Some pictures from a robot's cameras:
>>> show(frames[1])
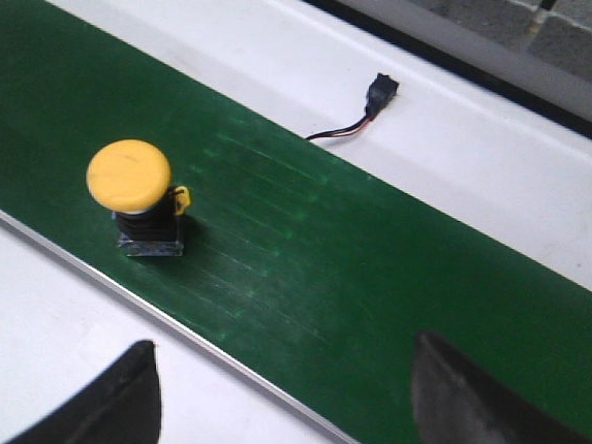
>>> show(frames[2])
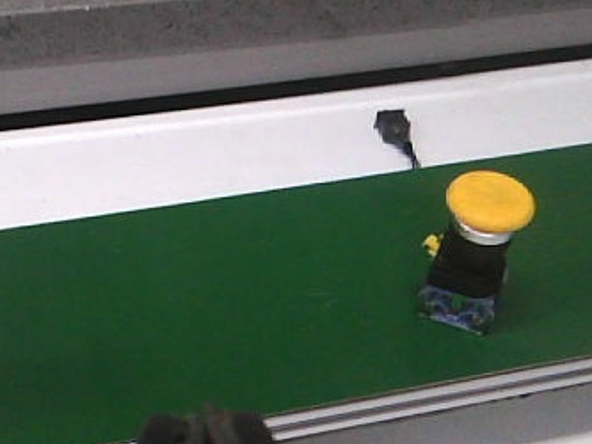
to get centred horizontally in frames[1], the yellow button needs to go right.
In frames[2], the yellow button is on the right.
